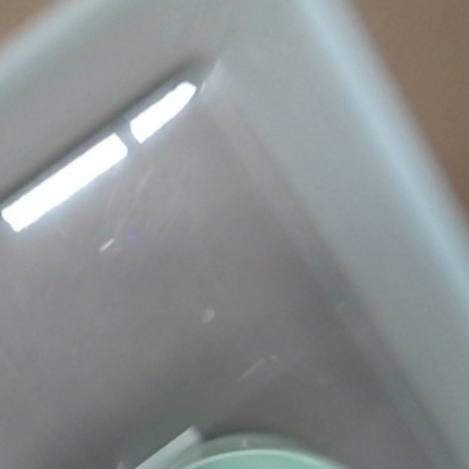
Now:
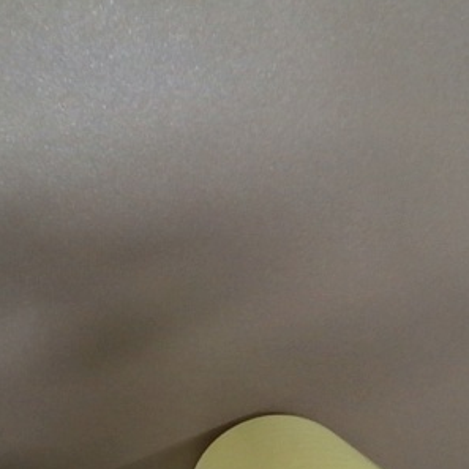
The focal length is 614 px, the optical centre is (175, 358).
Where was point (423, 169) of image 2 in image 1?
out of view
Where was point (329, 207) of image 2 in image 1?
out of view
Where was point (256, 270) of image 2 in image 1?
out of view
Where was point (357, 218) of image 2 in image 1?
out of view
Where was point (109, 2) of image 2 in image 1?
out of view
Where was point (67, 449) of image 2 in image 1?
out of view
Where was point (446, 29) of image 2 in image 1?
out of view
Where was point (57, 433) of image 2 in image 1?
out of view
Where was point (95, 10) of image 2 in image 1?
out of view
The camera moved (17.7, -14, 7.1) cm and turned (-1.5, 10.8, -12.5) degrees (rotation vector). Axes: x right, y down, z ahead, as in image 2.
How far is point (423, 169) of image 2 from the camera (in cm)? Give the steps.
Same point in image 1: out of view, so can't triangulate
Estimated depth ≈ 18.9 cm
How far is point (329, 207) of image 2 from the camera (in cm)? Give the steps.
Same point in image 1: out of view, so can't triangulate
Estimated depth ≈ 18.7 cm
